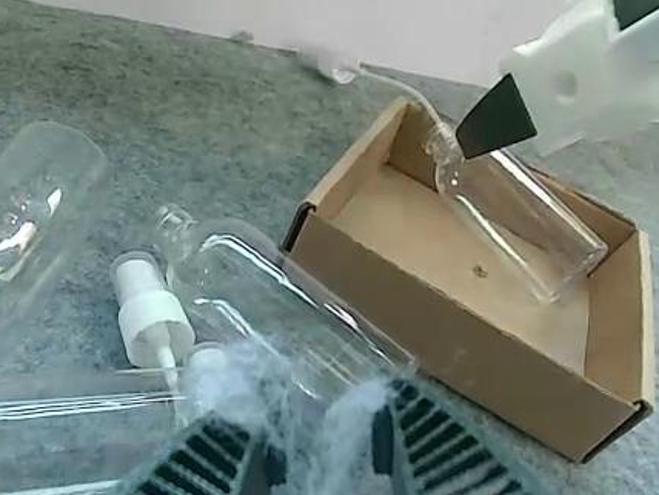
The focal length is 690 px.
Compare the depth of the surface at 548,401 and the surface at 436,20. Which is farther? The surface at 436,20.
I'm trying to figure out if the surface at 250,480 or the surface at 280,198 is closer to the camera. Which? The surface at 250,480.
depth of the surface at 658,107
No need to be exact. 22 cm.
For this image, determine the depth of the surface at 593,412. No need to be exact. 27 cm.
